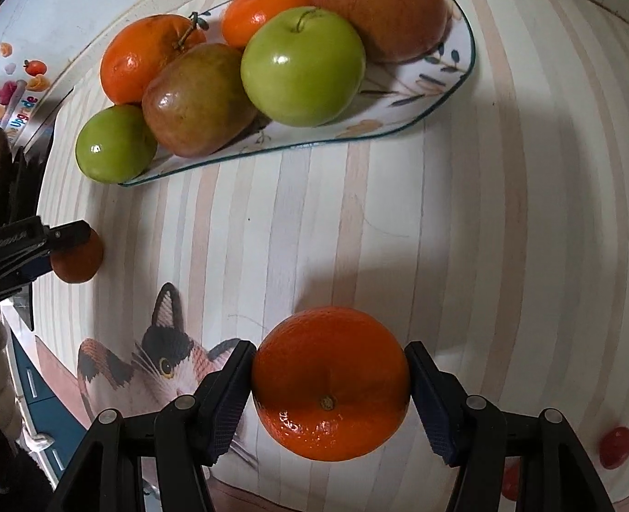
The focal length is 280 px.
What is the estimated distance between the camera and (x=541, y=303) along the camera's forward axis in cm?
10.1

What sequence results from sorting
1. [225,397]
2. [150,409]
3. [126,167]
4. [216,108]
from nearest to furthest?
[225,397]
[216,108]
[126,167]
[150,409]

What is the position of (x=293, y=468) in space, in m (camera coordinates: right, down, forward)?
(-0.014, 0.125, 0.134)

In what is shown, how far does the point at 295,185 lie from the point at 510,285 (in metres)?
0.12

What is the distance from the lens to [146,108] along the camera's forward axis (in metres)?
0.10

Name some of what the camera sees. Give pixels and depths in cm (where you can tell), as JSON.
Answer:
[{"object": "calico cat", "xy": [162, 356], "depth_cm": 16.8}, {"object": "smaller green apple", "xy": [116, 143], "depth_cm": 12.0}, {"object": "red apple", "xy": [384, 8]}, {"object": "red-green apple", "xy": [196, 99], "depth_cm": 9.7}]

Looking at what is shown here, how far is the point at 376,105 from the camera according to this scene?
123 millimetres

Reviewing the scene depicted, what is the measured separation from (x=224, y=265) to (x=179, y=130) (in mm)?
78

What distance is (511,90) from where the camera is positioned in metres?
0.11

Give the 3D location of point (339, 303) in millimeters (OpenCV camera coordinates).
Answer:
(12, 22, 132)

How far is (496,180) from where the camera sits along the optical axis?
0.11 m

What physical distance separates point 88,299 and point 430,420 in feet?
0.95

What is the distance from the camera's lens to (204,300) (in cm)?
15.7

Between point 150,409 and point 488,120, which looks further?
point 150,409

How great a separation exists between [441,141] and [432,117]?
14mm

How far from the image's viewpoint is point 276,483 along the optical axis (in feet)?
0.45

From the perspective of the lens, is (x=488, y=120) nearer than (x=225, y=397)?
No

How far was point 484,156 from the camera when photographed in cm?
11.4
